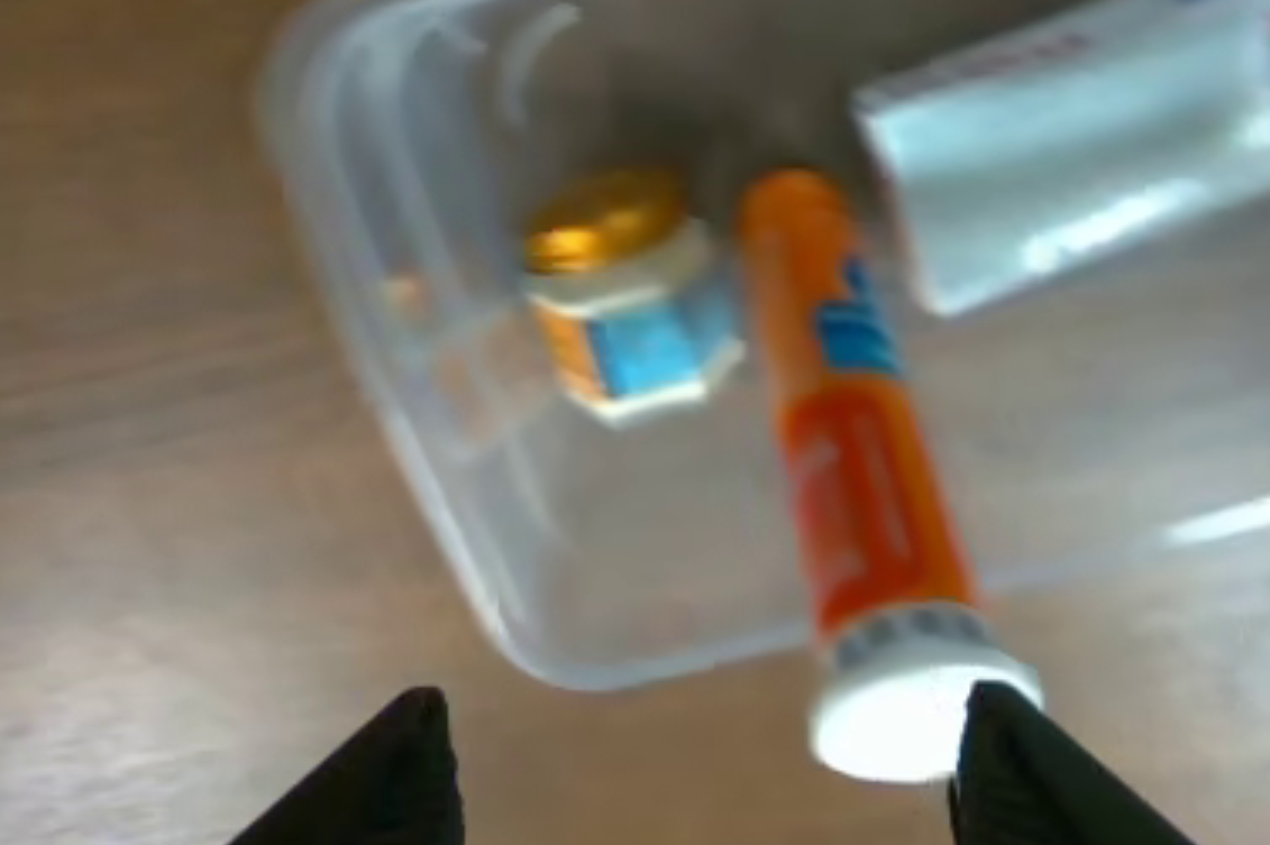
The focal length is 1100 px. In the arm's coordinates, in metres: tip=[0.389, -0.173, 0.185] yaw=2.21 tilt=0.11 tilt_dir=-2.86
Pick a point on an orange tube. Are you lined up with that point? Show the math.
Orange tube: pixel (857, 452)
Where the gripper would land: (686, 268)
Offset right in the image: about 0.029 m
Offset up in the image: about -0.018 m
Image right, in the arm's axes = (cos(yaw), sin(yaw)) = (cos(2.21), sin(2.21)) = (-0.597, 0.803)
Image up, in the arm's axes = (-sin(yaw), cos(yaw)) = (-0.803, -0.597)
Move = offset right * image right + offset up * image up = 0.029 * (-0.597, 0.803) + (-0.018) * (-0.803, -0.597) = (-0.003, 0.034) m
Goal = tip + move = (0.389, -0.173) + (-0.003, 0.034) = (0.386, -0.139) m
Length of the move = sqrt((-0.003)^2 + 0.034^2) = 0.034 m
Lined up (within 0.02 m)? 0.034 >= 0.02, so no
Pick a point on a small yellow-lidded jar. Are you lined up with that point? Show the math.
Small yellow-lidded jar: pixel (611, 301)
Where the gripper would land: (686, 268)
Offset right in the image: about -0.017 m
Offset up in the image: about -0.006 m
Image right, in the arm's axes = (cos(yaw), sin(yaw)) = (cos(2.21), sin(2.21)) = (-0.597, 0.803)
Image up, in the arm's axes = (-sin(yaw), cos(yaw)) = (-0.803, -0.597)
Move = offset right * image right + offset up * image up = -0.017 * (-0.597, 0.803) + (-0.006) * (-0.803, -0.597) = (0.015, -0.010) m
Goal = tip + move = (0.389, -0.173) + (0.015, -0.010) = (0.404, -0.183) m
Length of the move = sqrt(0.015^2 + (-0.010)^2) = 0.018 m
Lined up (within 0.02 m)? 0.018 < 0.02, so yes
